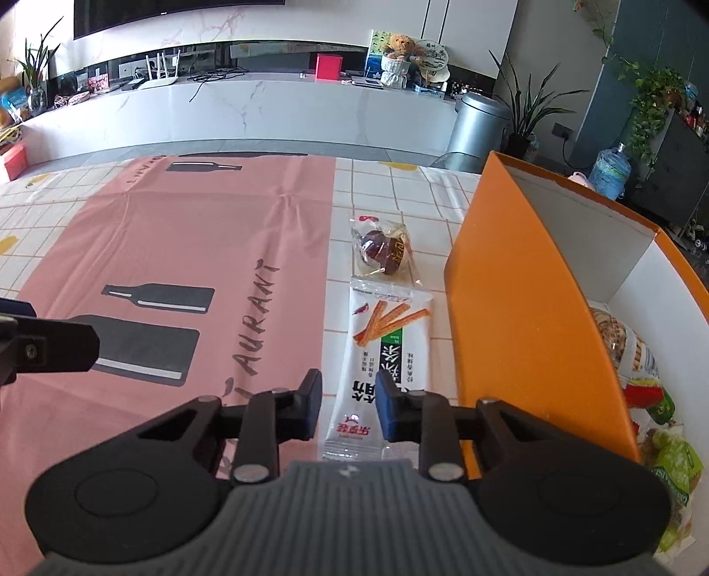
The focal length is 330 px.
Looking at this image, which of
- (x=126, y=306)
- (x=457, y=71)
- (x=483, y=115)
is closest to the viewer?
(x=126, y=306)

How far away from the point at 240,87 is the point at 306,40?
45.5 centimetres

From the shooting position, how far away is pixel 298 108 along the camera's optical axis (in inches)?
54.49

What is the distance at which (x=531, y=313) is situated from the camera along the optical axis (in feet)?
0.457

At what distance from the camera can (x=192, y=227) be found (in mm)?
285

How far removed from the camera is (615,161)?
152.6cm

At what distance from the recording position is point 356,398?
0.623ft

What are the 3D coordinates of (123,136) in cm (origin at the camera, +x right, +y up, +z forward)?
(-118.5, 85.4, 129.7)

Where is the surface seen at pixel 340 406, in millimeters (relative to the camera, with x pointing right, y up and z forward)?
(-5, -63, 187)

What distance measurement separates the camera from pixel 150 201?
30.7 centimetres

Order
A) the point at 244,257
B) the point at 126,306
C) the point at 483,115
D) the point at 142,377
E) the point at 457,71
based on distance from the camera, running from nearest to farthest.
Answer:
the point at 142,377
the point at 126,306
the point at 244,257
the point at 483,115
the point at 457,71

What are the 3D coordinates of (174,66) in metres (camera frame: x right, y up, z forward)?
(-0.911, 1.220, 1.245)

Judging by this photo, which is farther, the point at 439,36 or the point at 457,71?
the point at 457,71

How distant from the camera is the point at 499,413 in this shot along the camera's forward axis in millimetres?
81

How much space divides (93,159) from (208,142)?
2.187 feet

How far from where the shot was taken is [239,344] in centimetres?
21.1

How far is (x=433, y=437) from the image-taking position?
72mm

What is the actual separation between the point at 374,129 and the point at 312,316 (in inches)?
60.19

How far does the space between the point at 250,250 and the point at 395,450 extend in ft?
0.644

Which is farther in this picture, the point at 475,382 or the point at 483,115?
the point at 483,115

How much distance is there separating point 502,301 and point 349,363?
0.326 ft

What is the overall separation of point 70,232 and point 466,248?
0.392m

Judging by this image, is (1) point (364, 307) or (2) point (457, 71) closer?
(1) point (364, 307)
